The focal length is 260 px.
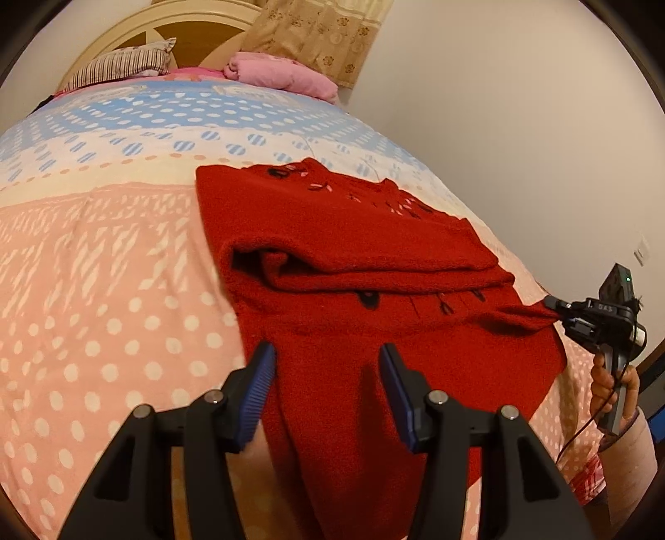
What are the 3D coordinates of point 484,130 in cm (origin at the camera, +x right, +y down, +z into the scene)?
(99.4, -94.7, 113.5)

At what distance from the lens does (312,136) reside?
1.475 feet

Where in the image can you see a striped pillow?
[124,62]

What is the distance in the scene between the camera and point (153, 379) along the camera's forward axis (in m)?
0.097

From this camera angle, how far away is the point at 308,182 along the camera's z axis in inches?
11.50

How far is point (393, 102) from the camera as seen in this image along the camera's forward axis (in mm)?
1676

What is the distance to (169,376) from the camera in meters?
0.103

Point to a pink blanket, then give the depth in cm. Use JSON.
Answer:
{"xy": [279, 74], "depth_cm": 85.9}

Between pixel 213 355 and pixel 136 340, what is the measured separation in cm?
4.4

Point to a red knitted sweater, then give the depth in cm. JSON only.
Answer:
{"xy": [353, 232], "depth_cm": 21.0}

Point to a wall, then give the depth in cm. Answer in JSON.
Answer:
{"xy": [499, 125], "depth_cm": 103.3}

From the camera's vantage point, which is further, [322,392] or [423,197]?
[423,197]

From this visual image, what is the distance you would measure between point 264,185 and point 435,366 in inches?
8.26

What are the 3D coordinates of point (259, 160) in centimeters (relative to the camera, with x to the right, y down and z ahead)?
(-8.2, -15.7, 29.3)

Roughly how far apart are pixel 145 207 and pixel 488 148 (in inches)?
66.43

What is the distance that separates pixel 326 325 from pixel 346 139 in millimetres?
507

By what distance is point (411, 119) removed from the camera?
63.56 inches

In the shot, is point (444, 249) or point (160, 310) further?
point (444, 249)

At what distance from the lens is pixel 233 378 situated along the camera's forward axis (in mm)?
88

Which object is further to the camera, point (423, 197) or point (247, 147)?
point (423, 197)

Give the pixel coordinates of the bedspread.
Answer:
(103, 291)

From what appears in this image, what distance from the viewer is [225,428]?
0.065 m
